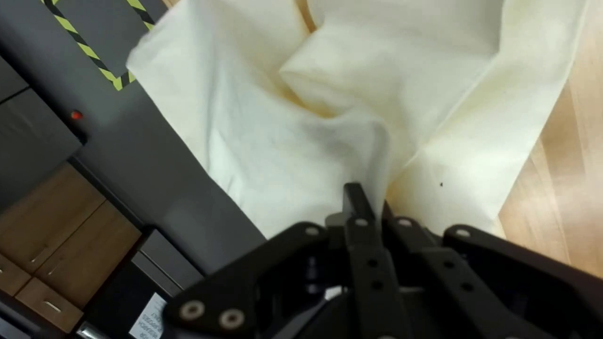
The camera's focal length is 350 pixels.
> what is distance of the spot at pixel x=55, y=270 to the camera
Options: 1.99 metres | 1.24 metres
1.99 metres
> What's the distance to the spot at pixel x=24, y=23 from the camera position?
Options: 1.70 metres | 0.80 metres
1.70 metres
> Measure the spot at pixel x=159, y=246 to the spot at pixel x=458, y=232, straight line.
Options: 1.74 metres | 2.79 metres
2.79 metres
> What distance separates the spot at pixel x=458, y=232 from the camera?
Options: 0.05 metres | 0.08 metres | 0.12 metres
0.12 metres
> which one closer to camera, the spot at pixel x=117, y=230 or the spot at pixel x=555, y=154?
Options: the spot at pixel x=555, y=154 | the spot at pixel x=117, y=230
the spot at pixel x=555, y=154
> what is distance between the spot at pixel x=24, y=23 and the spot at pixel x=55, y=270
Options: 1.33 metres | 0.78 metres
1.33 metres
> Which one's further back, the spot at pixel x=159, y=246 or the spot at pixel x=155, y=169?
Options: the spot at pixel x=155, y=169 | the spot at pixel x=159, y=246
the spot at pixel x=159, y=246
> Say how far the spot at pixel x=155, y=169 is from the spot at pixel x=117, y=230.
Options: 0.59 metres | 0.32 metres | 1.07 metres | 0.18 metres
0.59 metres
